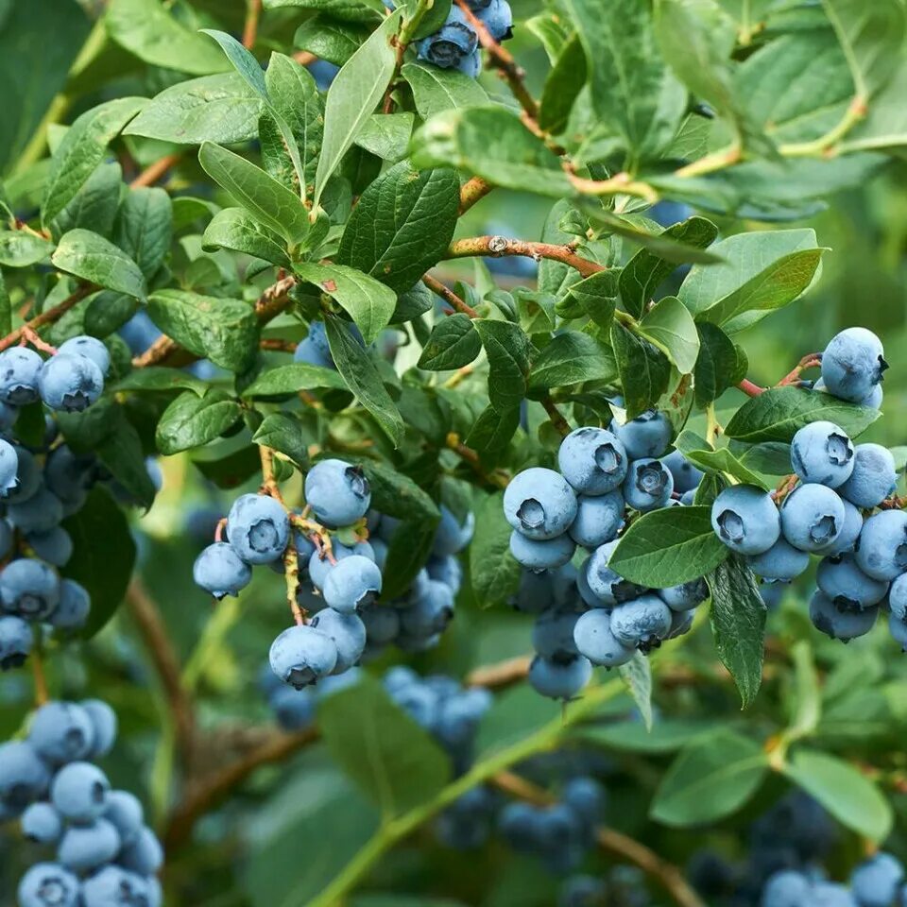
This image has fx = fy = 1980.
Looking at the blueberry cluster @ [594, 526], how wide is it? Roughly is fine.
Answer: Roughly 4 centimeters
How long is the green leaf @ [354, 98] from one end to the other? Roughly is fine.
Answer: Roughly 5 centimeters
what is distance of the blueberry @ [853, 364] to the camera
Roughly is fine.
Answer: Roughly 42 centimeters
